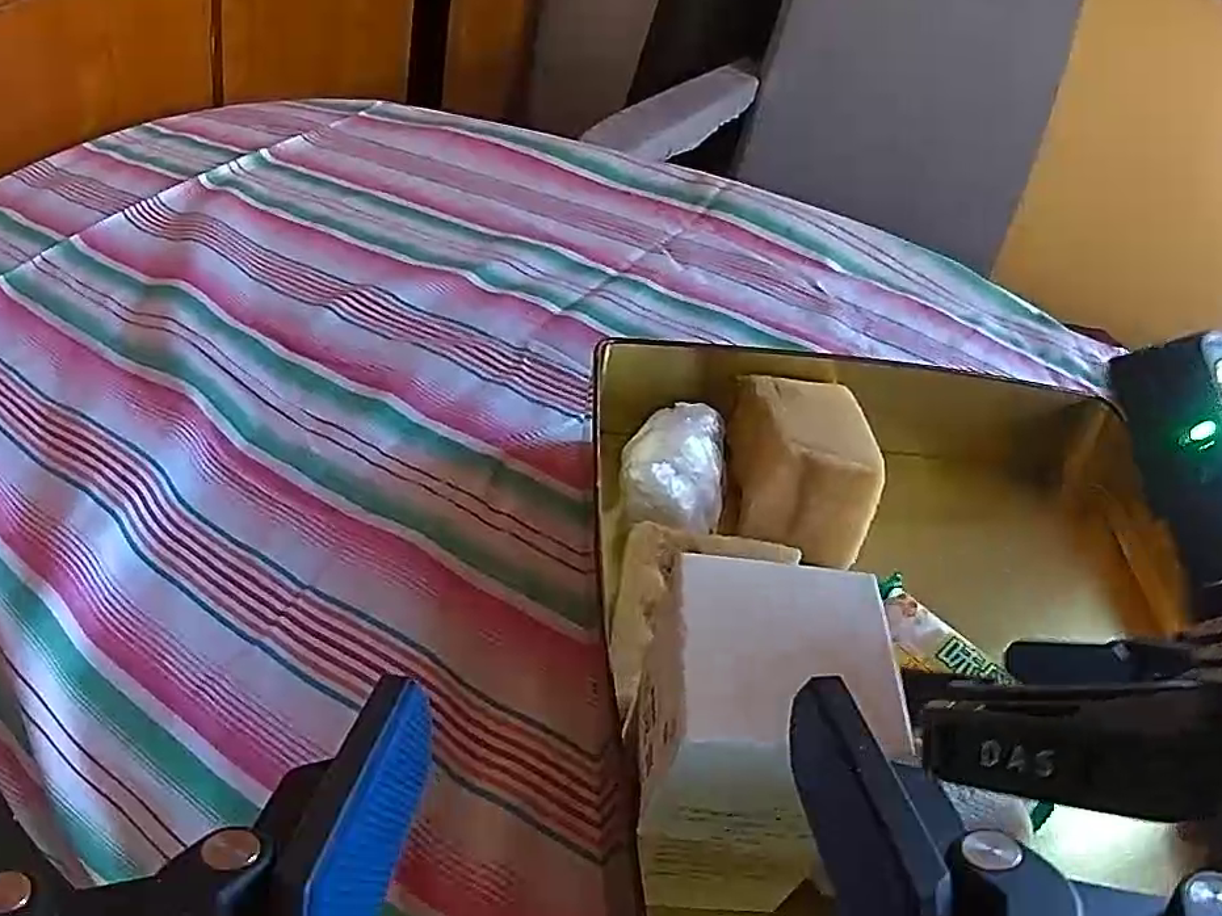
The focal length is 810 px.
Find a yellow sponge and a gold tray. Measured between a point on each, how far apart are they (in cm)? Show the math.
Yellow sponge: at (807, 463), depth ≈ 29.1 cm
Gold tray: at (1011, 516), depth ≈ 36.6 cm
Gap in the image plane ≈ 12.9 cm
Depth gap = 36.6 - 29.1 = 7.5 cm
Straight-line distance = √(gap in the image plane² + depth gap²) = √(12.9² + 7.5²) = 14.9 cm
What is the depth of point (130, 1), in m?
0.600
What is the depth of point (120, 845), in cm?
19.8
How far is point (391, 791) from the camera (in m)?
0.099
